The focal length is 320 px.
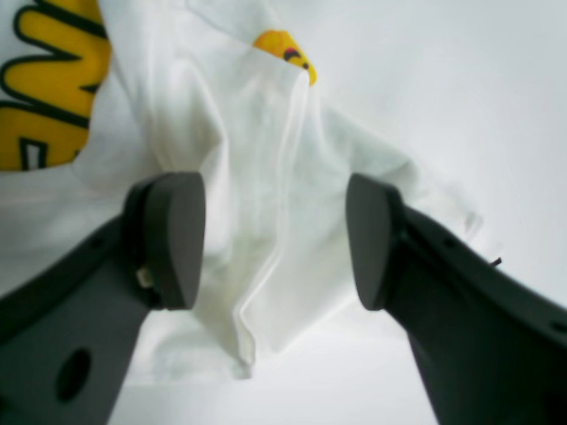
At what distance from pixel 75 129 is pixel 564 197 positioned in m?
0.35

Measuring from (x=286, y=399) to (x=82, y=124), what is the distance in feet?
0.70

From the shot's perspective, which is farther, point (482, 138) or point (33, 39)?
point (482, 138)

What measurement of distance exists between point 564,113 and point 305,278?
24.5 cm

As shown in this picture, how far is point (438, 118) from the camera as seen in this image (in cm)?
23.0

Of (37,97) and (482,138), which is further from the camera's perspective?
(482,138)

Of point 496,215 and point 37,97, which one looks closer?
point 37,97

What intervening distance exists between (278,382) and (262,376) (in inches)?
0.50

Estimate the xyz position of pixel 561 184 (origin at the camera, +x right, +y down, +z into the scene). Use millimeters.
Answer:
(222, -22, 264)

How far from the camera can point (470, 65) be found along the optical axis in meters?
0.23

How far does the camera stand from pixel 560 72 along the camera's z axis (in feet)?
0.82

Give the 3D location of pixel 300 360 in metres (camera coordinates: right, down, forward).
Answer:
(0.011, 0.102, 0.223)

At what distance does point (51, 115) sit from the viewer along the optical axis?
0.16m

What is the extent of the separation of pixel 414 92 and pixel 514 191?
4.48 inches

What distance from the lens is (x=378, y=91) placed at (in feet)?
0.70

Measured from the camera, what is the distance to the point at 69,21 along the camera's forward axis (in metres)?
0.16

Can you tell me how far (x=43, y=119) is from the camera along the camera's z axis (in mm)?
163

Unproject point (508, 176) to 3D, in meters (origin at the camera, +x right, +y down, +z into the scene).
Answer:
(0.170, -0.027, 0.250)

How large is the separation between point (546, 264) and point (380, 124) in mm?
190

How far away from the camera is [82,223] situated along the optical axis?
0.473 feet

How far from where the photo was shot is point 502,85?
239mm
